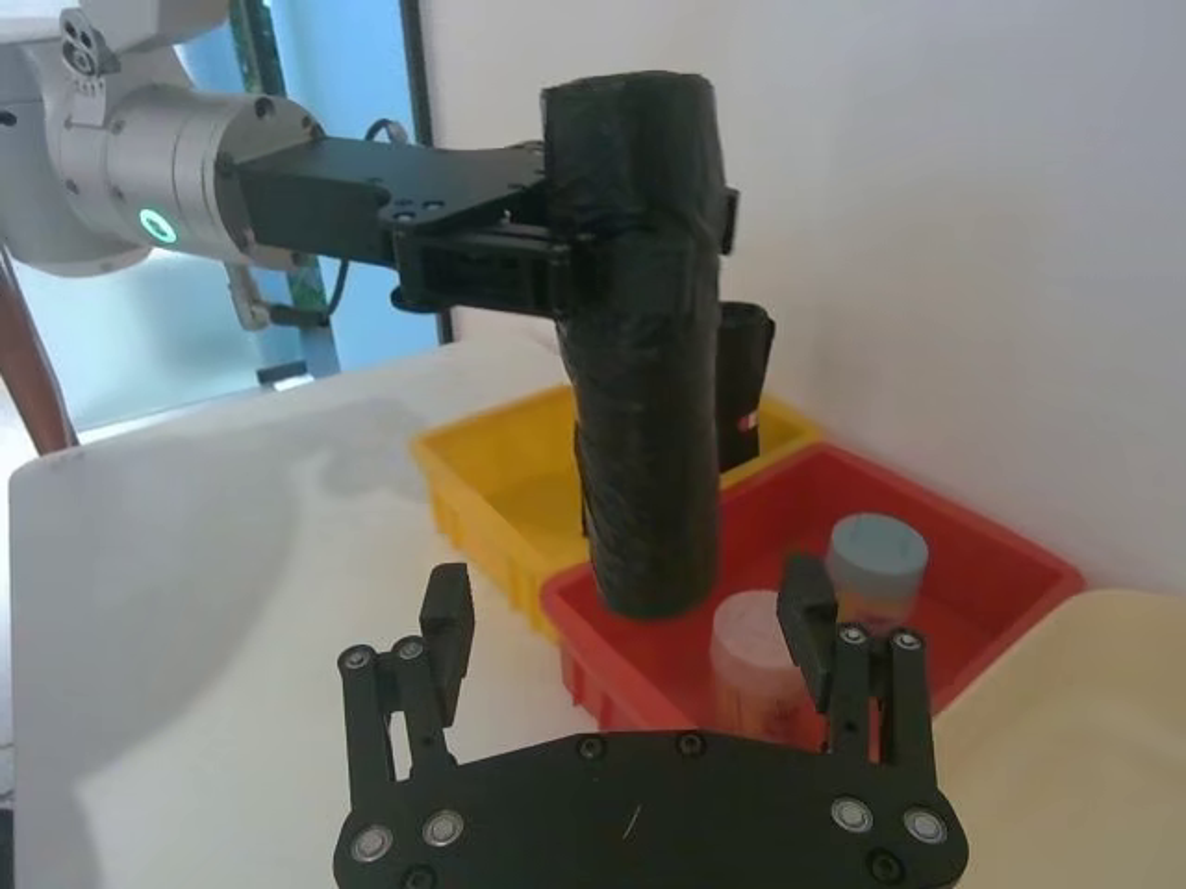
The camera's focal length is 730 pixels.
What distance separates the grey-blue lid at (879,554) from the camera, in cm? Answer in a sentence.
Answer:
The range from the camera to the grey-blue lid at (879,554) is 37.8 centimeters.
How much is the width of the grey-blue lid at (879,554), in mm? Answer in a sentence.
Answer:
In reality, the grey-blue lid at (879,554) is 47 millimeters wide.
